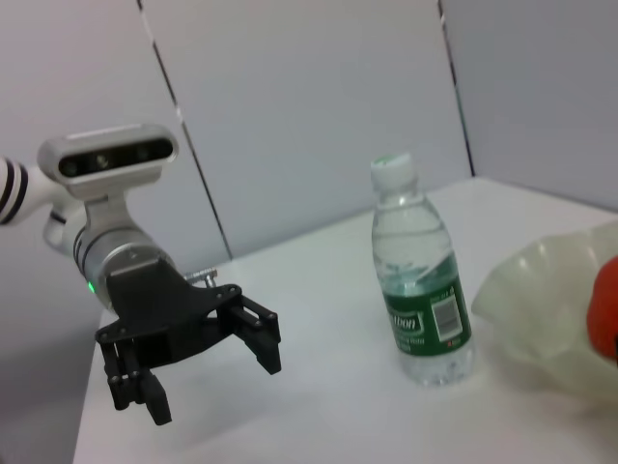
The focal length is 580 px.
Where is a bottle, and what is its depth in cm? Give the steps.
Pixel: (421, 289)
Edge pixels: (389, 158), (445, 384)
Size in the image = √((445 - 389)² + (384 - 158)²) = 233 px
True size ≈ 17.9 cm
Depth = focal length × true size / size in the image = 580 × 17.9 / 233 = 44.6 cm
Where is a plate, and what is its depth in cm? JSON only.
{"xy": [550, 309], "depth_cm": 47.8}
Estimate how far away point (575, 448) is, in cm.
35.8
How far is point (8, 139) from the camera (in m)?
0.76
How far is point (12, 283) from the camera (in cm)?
79.0
